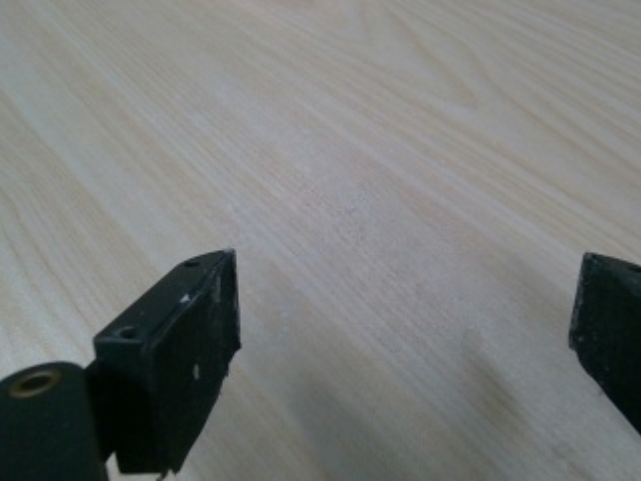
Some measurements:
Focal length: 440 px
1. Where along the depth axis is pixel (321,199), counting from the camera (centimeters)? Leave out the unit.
15
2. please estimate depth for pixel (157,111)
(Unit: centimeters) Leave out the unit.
17
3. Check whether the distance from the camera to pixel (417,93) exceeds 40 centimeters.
no
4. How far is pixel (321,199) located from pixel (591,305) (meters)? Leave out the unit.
0.09
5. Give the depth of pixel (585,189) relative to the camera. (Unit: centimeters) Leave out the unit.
15
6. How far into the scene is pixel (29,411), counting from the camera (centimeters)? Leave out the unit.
6
